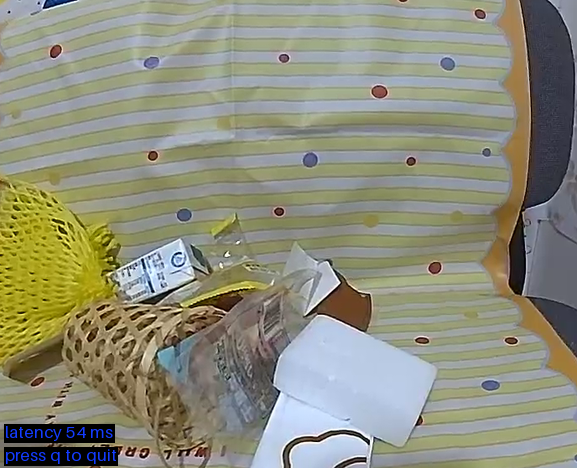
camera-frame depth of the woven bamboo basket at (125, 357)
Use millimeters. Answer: 309
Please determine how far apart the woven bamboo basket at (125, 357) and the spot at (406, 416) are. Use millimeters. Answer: 185
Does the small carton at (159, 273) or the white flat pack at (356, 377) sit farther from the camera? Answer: small carton
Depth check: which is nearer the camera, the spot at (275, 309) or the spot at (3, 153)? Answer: spot at (275, 309)
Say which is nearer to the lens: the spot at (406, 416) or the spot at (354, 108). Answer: spot at (406, 416)
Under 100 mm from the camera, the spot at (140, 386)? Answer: No.
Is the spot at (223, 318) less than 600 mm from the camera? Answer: Yes.
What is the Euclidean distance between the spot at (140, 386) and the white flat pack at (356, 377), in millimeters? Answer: 141
